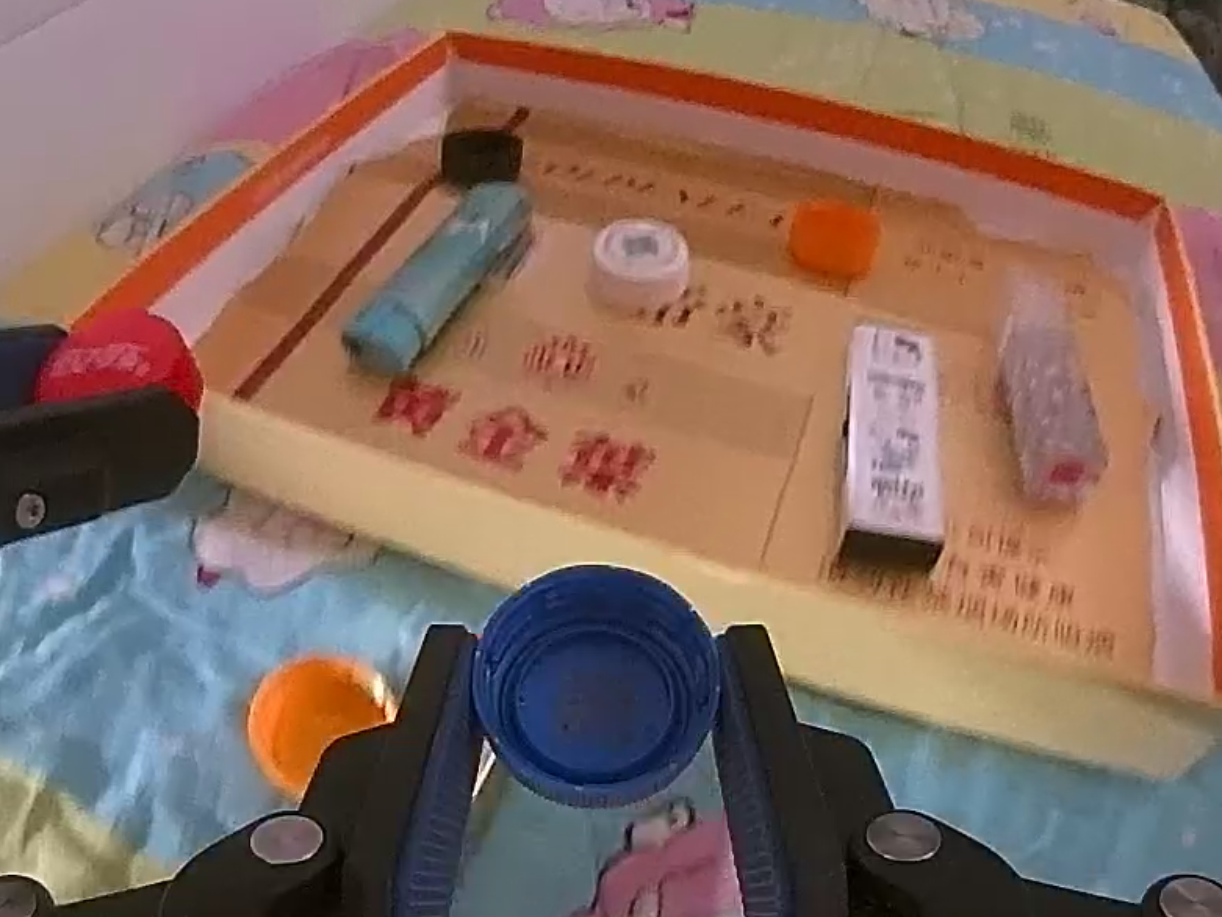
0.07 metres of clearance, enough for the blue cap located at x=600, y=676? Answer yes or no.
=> yes
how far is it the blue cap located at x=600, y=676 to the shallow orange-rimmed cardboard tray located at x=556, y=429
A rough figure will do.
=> roughly 0.14 metres
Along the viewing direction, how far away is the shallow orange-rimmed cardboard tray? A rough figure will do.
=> It's roughly 0.25 metres from the lens.
